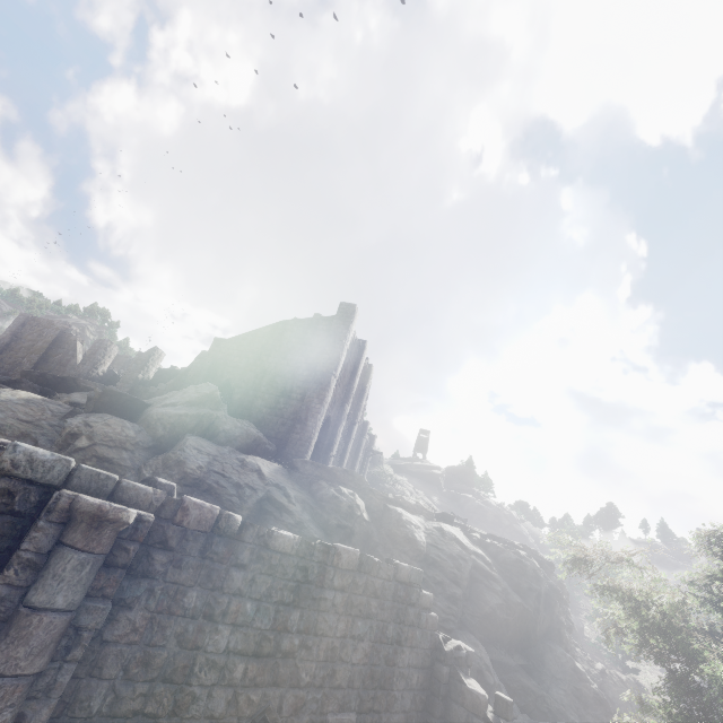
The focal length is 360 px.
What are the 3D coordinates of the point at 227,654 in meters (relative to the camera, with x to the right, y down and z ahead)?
(-2.28, 4.99, 6.15)

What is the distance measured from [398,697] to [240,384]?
2106 centimetres

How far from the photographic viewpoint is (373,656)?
8.12 metres

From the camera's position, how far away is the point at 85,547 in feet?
15.1

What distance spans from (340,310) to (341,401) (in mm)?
7382

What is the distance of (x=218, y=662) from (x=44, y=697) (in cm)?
240

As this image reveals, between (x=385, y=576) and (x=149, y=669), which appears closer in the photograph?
(x=149, y=669)

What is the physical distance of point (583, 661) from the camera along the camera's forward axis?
23688mm

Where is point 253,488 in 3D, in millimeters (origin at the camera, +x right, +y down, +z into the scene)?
(-4635, 5460, 15531)

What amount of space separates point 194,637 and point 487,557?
17357 mm

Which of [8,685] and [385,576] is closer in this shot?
[8,685]

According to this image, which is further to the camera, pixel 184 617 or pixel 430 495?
pixel 430 495

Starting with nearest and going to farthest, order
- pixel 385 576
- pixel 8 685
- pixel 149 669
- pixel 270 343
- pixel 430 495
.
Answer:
pixel 8 685, pixel 149 669, pixel 385 576, pixel 270 343, pixel 430 495

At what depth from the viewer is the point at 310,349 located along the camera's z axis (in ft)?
87.2

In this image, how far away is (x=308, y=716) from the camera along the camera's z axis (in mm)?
6875

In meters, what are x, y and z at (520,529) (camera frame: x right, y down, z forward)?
(28.70, 30.34, 65.38)

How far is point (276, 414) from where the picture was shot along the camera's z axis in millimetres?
24484

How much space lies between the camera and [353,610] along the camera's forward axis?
7.91 meters

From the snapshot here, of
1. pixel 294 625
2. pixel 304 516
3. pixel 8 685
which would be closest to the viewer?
pixel 8 685

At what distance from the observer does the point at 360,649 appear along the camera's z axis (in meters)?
7.91

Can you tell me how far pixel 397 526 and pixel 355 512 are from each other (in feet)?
7.98

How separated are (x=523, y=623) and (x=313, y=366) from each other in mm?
18943

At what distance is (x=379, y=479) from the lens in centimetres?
4519
